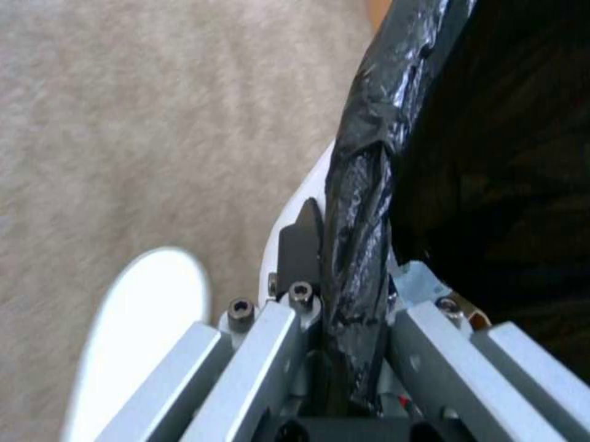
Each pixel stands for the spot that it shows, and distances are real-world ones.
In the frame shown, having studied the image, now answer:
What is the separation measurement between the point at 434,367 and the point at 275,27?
588 millimetres

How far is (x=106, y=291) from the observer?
32.3cm

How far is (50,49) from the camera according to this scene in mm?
355

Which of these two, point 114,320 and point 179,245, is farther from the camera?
point 179,245

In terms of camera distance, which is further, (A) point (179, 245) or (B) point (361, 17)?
(B) point (361, 17)

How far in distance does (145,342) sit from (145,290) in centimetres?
4.6

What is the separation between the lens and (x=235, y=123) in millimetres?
467

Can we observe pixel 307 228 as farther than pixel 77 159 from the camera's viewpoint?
No

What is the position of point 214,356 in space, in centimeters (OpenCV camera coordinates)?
(-2.0, 2.6, 7.5)

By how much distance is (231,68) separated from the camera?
0.491m

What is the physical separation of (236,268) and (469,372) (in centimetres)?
36.5

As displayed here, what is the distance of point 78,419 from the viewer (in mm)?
281

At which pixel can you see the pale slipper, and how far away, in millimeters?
(136,331), 301 millimeters

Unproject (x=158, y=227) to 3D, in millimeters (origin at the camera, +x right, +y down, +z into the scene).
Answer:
(-168, 6, 369)

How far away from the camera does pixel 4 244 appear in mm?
290

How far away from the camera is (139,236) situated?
0.354 metres

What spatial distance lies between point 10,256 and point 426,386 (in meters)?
0.378

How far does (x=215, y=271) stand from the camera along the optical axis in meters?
0.392
